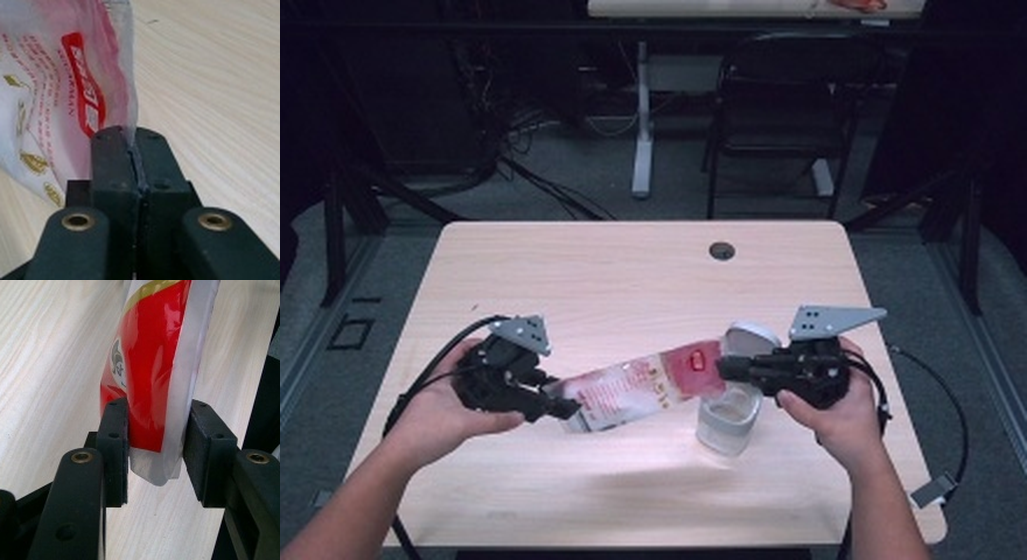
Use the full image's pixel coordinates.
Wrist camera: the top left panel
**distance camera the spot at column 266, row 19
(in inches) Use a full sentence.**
In camera coordinates, the spot at column 266, row 19 has a depth of 21 in.

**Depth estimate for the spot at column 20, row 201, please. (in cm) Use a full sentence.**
The camera is separated from the spot at column 20, row 201 by 36 cm.

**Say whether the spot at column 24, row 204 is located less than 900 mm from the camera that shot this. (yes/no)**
Yes

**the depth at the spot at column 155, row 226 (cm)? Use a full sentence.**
The camera is separated from the spot at column 155, row 226 by 8 cm.

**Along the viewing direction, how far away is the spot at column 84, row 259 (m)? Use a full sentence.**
The distance from the camera to the spot at column 84, row 259 is 0.06 m.

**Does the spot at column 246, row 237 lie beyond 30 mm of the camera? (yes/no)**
Yes

